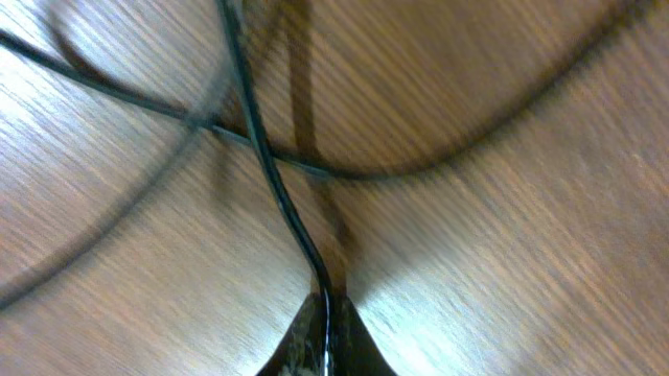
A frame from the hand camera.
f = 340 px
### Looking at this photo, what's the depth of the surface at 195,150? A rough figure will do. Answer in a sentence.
From the lens, the surface at 195,150 is about 9 centimetres away.

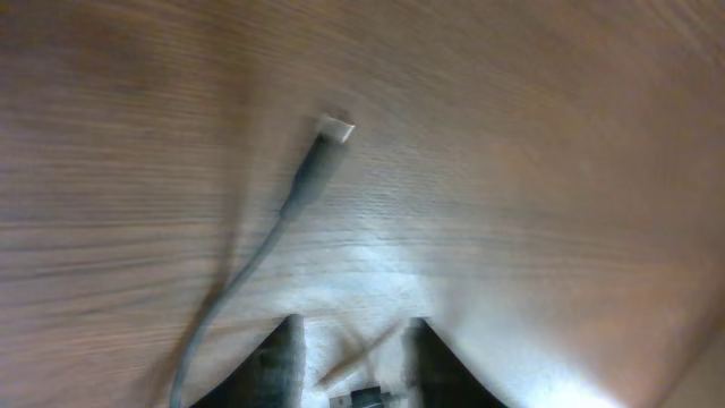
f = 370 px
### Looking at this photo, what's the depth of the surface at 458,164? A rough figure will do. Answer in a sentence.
From the lens, the surface at 458,164 is about 18 centimetres away.

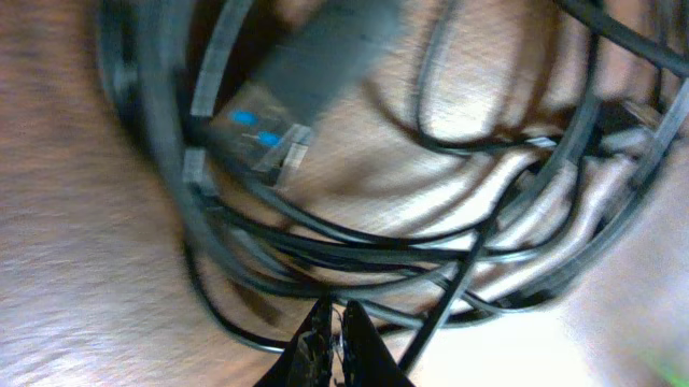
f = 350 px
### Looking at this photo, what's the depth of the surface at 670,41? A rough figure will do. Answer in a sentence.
From the lens, the surface at 670,41 is about 12 centimetres away.

